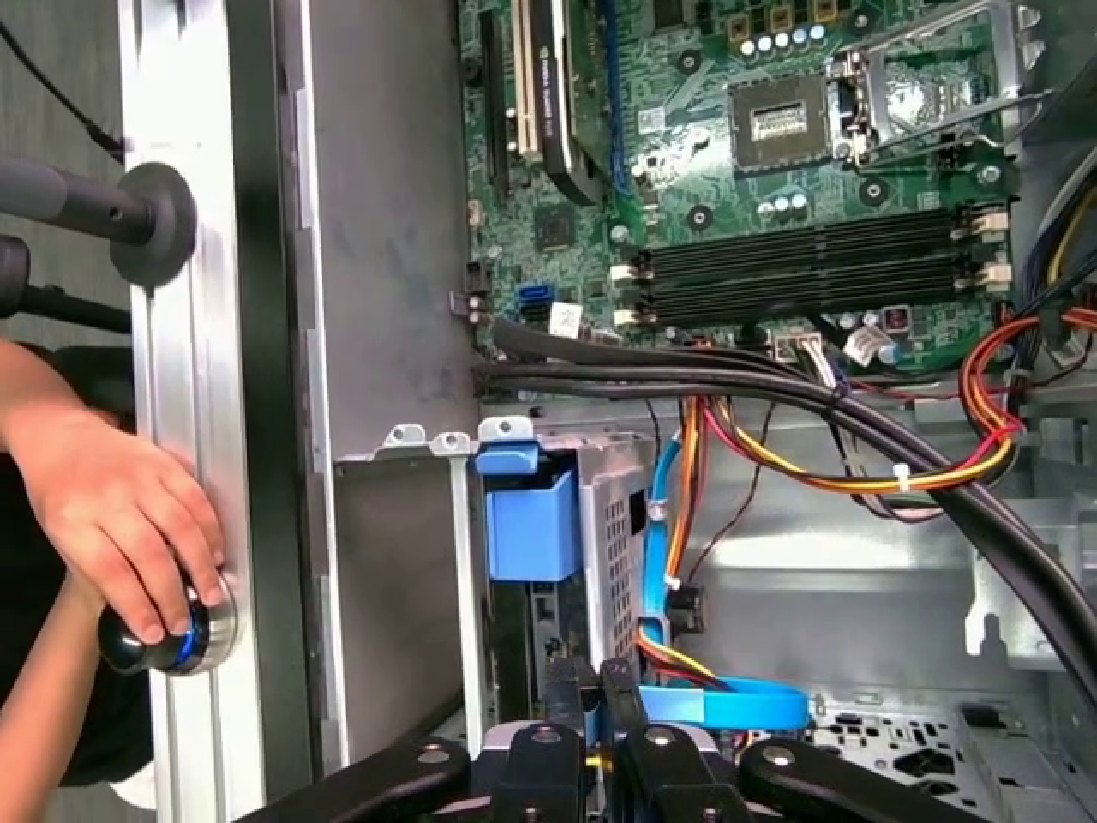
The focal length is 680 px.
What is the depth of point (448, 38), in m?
0.353
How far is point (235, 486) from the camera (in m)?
0.437
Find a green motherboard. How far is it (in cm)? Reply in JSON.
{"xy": [707, 112], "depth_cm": 31.6}
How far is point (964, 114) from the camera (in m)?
0.262
